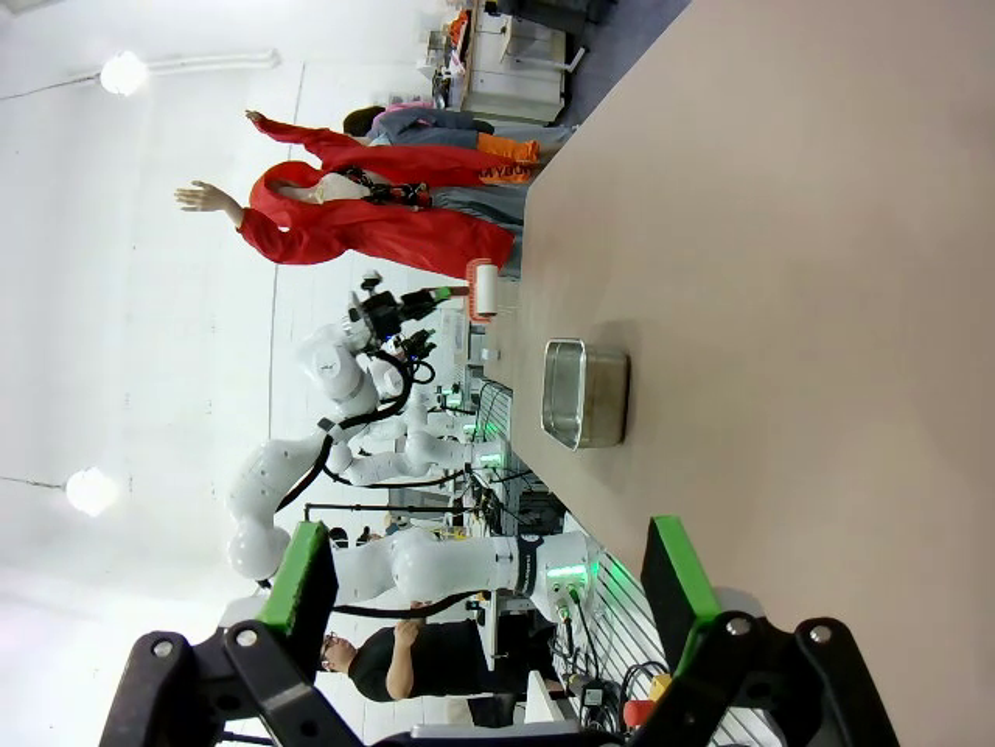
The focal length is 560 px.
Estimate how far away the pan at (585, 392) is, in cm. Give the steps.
Physical span ≈ 11.6 cm
Edge pixels: (582, 449), (588, 343)
Apparent span = √((588 − 582)² + (449 − 343)²) = 106 px
Depth = focal length × physical span ÷ apparent span = 560 × 11.6 ÷ 106 = 61.3 cm
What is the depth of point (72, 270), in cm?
388.3
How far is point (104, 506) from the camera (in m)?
4.053
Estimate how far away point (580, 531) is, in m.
1.154
